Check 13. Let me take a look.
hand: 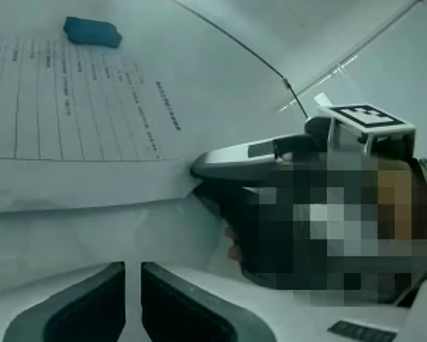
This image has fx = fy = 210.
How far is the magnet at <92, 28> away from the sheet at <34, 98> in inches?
5.2
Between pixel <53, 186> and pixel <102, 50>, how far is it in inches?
7.7
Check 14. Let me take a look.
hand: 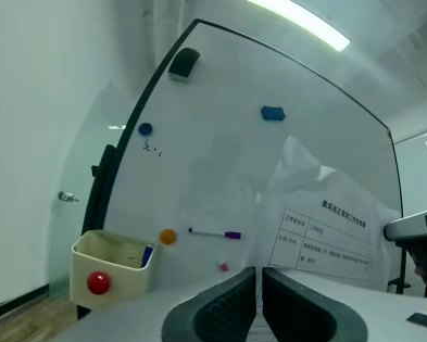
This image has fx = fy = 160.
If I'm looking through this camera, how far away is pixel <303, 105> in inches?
20.8
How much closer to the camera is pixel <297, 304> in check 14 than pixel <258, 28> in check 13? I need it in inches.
70.5
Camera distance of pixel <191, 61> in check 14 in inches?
17.7
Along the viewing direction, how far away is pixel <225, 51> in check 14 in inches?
21.0
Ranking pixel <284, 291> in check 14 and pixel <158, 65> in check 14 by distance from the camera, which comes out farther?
pixel <158, 65> in check 14
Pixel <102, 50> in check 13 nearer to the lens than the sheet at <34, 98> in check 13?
no
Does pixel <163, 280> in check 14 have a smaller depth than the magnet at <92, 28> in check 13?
no
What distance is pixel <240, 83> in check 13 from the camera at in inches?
20.0
